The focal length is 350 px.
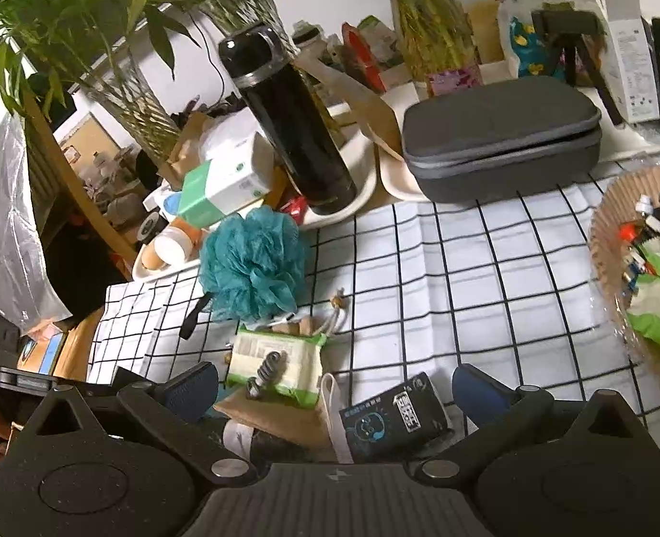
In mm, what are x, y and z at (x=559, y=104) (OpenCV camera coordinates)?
(220, -161, 270)

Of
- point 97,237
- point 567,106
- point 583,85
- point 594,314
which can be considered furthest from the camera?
point 97,237

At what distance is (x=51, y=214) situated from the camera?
0.63m

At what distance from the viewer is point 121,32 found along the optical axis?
399 mm

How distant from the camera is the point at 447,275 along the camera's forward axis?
12.49 inches

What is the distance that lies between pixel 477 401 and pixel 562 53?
0.46 metres

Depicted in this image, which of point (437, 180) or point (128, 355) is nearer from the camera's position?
point (437, 180)

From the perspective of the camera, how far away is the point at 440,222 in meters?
0.36

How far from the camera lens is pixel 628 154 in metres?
0.29

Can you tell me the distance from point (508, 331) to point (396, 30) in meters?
0.41

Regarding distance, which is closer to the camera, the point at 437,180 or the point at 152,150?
the point at 437,180

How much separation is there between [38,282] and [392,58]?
89.7 cm

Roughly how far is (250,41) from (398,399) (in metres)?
0.33

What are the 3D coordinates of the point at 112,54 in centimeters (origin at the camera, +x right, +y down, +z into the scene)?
(-34.0, -33.7, 41.4)

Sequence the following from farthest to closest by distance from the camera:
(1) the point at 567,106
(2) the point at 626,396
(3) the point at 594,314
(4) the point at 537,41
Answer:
(4) the point at 537,41
(1) the point at 567,106
(3) the point at 594,314
(2) the point at 626,396

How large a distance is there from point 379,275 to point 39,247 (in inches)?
26.21

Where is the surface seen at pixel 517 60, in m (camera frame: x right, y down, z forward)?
(0.256, -0.289, 0.386)

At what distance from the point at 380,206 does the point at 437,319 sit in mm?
169

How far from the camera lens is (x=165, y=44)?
45.4 centimetres

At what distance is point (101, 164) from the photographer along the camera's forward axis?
3.580ft

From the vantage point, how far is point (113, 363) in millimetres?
459

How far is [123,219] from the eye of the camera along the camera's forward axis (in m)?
0.92

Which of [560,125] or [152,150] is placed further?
[152,150]
